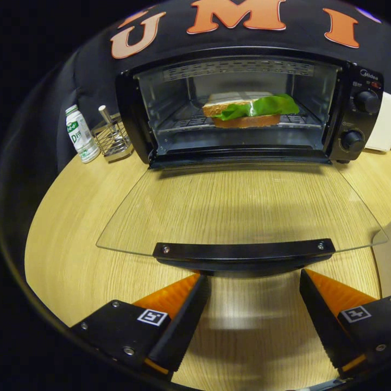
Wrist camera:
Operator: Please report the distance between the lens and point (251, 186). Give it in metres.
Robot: Its depth is about 0.217 metres.
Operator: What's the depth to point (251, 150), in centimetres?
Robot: Roughly 20.9 centimetres from the viewpoint.
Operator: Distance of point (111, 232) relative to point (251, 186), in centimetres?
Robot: Roughly 19.3 centimetres in a straight line.
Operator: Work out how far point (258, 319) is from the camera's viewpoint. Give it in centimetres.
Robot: Depth: 10.5 centimetres.
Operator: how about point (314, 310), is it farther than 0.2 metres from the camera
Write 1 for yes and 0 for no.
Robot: 0
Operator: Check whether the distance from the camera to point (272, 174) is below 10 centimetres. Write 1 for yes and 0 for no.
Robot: 0
